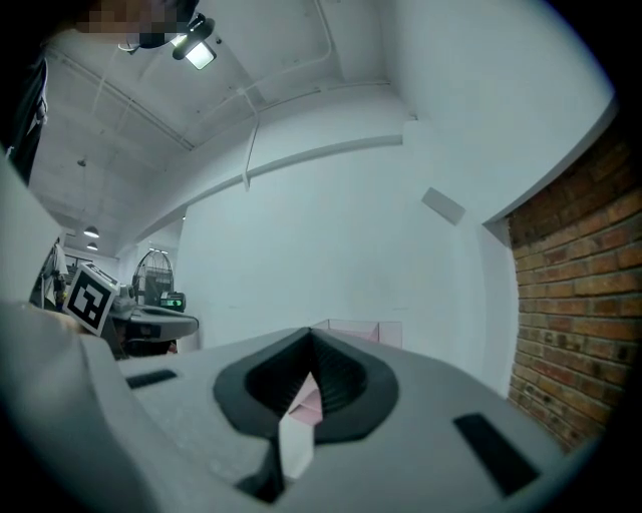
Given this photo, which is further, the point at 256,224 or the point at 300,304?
the point at 256,224

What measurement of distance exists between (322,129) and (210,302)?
1583 millimetres

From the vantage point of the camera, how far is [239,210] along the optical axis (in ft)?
3.579

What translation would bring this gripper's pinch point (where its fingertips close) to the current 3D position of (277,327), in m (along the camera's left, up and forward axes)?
(0.226, -0.356, 0.712)

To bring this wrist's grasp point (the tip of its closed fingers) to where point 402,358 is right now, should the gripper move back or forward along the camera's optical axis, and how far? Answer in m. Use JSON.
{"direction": "back", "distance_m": 0.043}

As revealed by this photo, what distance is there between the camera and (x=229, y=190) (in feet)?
3.914

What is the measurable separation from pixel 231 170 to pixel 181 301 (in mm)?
1176

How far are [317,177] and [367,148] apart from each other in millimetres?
407

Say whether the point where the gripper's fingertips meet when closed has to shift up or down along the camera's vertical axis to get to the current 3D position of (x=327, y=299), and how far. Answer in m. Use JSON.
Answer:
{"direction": "down", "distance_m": 0.168}

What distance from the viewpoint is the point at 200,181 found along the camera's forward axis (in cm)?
134.8

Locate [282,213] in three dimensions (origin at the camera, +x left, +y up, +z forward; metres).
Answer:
(0.230, 0.281, 0.958)

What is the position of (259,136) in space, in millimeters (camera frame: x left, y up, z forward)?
(553, 1143, 1167)

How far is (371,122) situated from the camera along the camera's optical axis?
839 mm

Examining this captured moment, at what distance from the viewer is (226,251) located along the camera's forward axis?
1.050m

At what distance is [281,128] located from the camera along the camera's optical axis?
109.8cm

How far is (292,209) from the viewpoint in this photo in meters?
0.942

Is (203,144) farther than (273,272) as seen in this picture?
Yes

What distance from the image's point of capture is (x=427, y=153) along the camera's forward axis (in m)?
0.613

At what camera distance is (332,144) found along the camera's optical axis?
2.925ft

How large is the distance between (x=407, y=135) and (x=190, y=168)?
98.71 inches

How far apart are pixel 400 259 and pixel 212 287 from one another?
1.299 meters

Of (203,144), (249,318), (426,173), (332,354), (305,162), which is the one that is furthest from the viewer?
(203,144)

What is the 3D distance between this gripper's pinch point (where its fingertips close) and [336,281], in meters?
0.682

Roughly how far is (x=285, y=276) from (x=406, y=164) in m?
1.012

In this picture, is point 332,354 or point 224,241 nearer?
point 332,354

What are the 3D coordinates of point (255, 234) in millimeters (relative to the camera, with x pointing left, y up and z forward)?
(427, 150, 992)

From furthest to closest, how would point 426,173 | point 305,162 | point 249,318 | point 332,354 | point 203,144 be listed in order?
point 203,144 → point 305,162 → point 249,318 → point 426,173 → point 332,354
